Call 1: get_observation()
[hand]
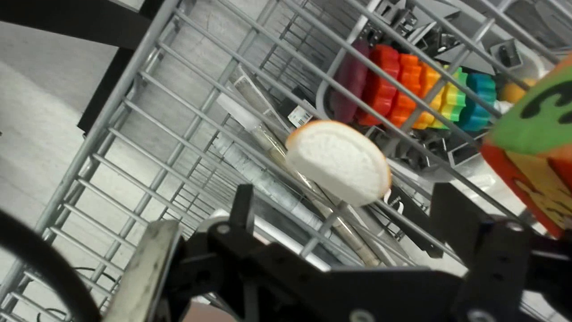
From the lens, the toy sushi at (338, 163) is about 17 centimeters away.
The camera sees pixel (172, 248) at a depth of 10 centimeters.
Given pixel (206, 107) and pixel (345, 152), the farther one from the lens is pixel (206, 107).
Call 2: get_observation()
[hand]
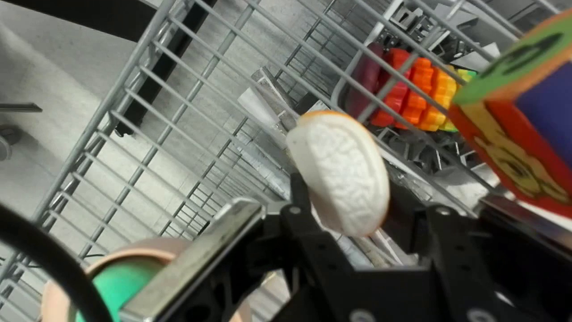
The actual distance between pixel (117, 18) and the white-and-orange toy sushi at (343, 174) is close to 60 centimeters.
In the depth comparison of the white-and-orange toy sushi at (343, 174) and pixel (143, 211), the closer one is the white-and-orange toy sushi at (343, 174).
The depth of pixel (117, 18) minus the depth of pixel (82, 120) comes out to -42 centimeters.
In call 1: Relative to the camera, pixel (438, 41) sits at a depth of 61 centimeters.
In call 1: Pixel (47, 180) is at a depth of 97 centimeters.
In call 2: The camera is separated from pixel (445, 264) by 9 centimeters.
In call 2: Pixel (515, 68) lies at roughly 15 centimeters from the camera.
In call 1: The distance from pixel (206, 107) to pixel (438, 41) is 56 centimeters.
